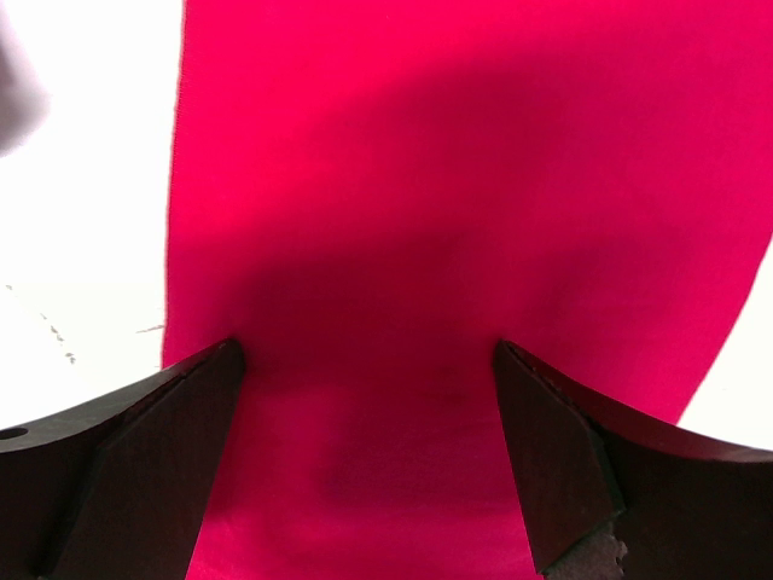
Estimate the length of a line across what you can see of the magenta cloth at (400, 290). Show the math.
True size ≈ 18.0 cm
Opposite edges: (168, 290), (748, 290)
Apparent size = 748 − 168 = 580 px
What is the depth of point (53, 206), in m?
0.143
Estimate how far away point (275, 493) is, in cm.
16.7
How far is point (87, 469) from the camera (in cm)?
7.3
